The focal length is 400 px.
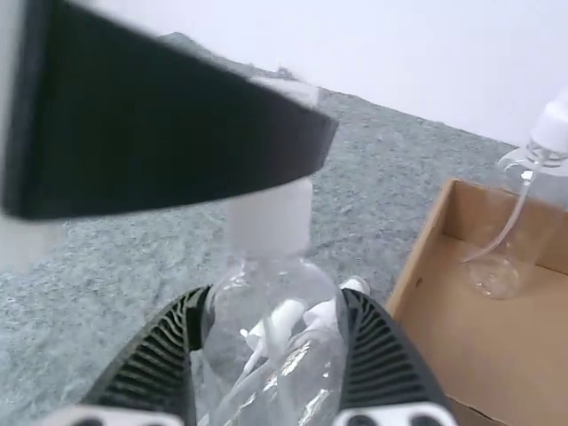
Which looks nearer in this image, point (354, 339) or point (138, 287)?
point (354, 339)

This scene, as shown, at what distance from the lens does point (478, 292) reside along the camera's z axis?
29.4 cm

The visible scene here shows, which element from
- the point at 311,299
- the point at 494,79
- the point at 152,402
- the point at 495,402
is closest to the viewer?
the point at 152,402

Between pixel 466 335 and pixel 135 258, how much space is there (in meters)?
0.244

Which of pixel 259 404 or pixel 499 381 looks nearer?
pixel 259 404

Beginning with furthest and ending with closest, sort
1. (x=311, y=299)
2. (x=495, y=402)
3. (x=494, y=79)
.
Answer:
1. (x=494, y=79)
2. (x=495, y=402)
3. (x=311, y=299)

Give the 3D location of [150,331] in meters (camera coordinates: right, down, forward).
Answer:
(-0.035, 0.029, 0.100)

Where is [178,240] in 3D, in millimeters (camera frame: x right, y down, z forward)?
(-90, 21, 319)

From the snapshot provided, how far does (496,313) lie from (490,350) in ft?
0.100

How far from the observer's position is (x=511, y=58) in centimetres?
37.5

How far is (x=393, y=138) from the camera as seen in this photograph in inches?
16.97

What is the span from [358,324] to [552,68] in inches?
14.59

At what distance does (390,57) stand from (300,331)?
0.408 m

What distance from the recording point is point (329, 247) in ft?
1.064

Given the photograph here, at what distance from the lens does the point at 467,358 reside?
259mm

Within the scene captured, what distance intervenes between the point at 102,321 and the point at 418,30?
1.280ft

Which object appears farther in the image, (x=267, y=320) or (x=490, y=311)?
(x=490, y=311)

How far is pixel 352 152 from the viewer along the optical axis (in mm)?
416

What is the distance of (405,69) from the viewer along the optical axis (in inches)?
17.46

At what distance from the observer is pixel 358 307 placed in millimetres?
113

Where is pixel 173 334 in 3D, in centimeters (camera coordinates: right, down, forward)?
(-3.0, 3.1, 10.2)

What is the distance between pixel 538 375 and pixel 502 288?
64mm

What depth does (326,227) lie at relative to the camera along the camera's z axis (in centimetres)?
33.8
